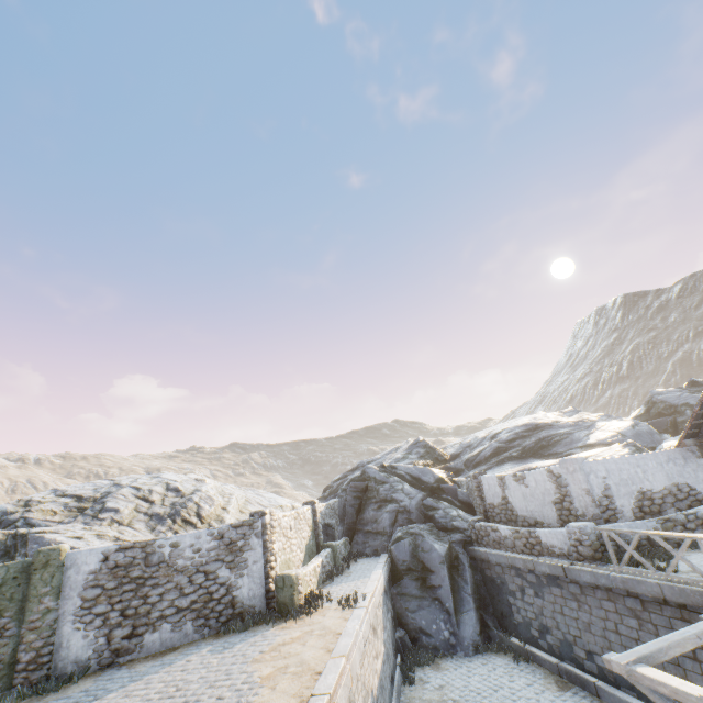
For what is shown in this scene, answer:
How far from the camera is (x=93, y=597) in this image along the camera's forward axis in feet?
32.5

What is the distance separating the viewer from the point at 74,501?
18.4 m

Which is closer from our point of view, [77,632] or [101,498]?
[77,632]

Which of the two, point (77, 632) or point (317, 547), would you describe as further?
point (317, 547)

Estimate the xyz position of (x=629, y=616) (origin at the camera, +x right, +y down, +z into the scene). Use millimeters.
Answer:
(7711, 7346, 9734)

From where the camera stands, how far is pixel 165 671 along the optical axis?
8.60 metres

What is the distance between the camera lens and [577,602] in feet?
37.1

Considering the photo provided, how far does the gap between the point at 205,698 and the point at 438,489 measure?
15672mm

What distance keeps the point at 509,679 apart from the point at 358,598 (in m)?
5.75

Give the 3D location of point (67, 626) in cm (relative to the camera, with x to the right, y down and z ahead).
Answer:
(-766, 742, 948)

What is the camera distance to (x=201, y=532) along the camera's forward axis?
38.0ft

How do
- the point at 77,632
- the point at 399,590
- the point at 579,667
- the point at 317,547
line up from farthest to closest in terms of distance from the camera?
the point at 317,547 > the point at 399,590 > the point at 579,667 > the point at 77,632

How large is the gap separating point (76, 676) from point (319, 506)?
35.8 ft

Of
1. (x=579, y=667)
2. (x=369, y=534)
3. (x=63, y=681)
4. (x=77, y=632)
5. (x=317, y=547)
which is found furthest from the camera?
(x=369, y=534)

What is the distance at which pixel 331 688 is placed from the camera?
20.9ft

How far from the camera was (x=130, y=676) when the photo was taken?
8.70m

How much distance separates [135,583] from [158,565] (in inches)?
27.0

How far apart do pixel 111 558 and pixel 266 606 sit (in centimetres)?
496

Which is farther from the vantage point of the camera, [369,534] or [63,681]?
[369,534]

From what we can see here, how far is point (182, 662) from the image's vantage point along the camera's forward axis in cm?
895

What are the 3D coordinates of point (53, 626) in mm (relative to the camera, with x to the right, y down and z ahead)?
(-7888, 7278, 9297)

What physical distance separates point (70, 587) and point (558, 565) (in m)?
15.0

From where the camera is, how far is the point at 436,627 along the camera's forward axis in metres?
14.7
